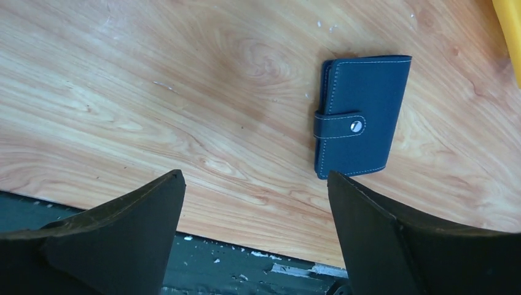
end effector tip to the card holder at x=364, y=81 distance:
4.9 inches
